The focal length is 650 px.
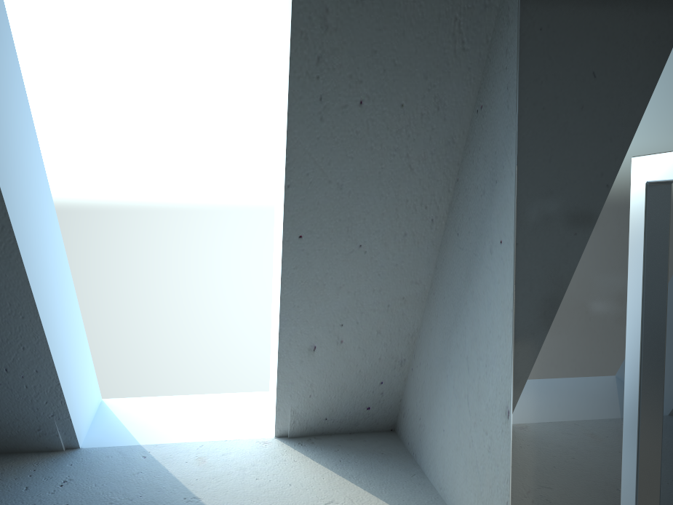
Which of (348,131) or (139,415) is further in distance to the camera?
(139,415)

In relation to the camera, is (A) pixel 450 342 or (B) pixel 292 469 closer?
(A) pixel 450 342

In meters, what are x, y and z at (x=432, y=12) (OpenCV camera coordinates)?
(0.20, -0.51, 1.37)

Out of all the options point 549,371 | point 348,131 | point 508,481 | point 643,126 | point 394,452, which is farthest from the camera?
point 394,452

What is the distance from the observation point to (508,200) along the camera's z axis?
1335 mm

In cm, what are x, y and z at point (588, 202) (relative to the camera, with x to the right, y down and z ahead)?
(40, -8, 103)

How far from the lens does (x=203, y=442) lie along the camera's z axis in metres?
2.25

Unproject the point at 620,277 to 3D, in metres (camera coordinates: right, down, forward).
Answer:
(0.42, 0.04, 0.95)

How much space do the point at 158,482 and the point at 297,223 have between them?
0.90 metres

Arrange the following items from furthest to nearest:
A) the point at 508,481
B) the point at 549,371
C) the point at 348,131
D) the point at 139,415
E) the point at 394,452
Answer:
the point at 139,415 > the point at 394,452 > the point at 348,131 > the point at 508,481 > the point at 549,371

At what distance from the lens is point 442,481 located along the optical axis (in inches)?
70.8

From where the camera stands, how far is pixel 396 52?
1413 millimetres

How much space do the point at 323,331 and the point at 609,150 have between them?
116cm

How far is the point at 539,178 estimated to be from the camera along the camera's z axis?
120 centimetres

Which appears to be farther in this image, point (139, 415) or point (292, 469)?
point (139, 415)

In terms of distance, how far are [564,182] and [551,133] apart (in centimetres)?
10

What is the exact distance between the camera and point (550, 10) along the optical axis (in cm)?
115

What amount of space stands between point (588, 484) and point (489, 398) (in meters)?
0.42

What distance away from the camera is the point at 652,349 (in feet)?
2.27

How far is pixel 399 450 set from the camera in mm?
2169

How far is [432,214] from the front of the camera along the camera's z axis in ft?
5.65

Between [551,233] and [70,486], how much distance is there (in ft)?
5.11

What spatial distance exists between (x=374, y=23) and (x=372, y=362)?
43.6 inches
